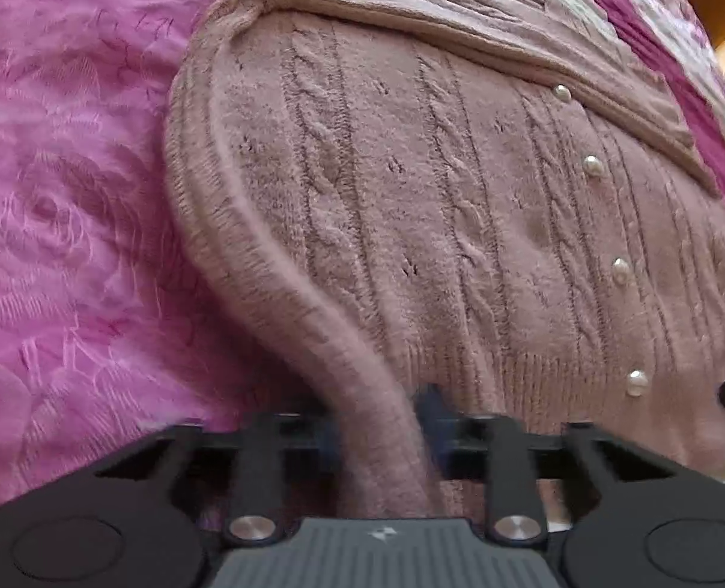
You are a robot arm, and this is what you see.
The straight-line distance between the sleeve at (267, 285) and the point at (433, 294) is 7.5 centimeters.
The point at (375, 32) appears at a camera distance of 22.9 centimeters.
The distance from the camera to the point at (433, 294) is 17.5 centimeters.
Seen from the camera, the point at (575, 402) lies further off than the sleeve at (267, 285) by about 6.6 centimeters.
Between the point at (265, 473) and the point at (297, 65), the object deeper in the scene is the point at (297, 65).
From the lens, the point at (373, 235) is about 17.4 centimeters away.
